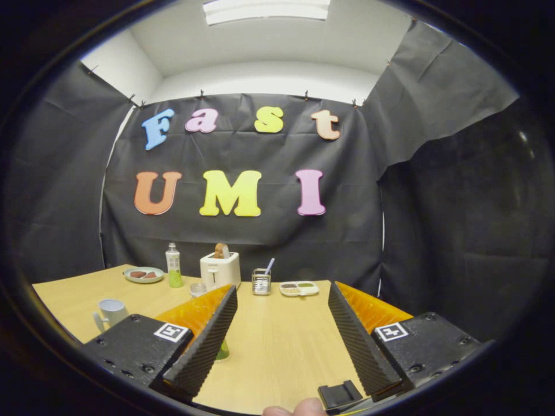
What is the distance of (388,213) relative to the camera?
2.811 ft

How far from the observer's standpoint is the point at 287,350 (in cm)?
28.0

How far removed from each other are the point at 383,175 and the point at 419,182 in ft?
0.964

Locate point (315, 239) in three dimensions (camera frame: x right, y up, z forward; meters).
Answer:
(0.200, -0.189, 0.949)

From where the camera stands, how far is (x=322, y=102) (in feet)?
3.715

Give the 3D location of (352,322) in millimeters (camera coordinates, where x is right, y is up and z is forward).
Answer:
(43, -77, 81)

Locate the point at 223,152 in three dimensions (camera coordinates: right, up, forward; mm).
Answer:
(-316, 373, 1011)

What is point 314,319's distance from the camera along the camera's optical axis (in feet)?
1.430

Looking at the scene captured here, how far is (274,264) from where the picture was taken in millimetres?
917

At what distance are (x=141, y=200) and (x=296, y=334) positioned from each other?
1.088 meters

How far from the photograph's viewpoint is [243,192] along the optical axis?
98.2 centimetres

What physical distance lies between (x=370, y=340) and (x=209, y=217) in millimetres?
962

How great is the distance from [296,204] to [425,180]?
0.654 meters

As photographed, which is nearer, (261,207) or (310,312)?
(310,312)

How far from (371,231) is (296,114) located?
3.214 ft

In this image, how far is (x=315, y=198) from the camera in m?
0.988

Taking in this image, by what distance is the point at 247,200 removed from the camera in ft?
3.198

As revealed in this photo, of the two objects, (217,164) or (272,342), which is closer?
(272,342)

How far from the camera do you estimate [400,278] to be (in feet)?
2.269

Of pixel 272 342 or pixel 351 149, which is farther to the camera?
pixel 351 149

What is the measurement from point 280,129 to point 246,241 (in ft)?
2.615

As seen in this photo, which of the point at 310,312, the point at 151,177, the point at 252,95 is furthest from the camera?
the point at 252,95

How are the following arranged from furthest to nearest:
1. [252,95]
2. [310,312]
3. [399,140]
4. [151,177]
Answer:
[252,95], [151,177], [399,140], [310,312]
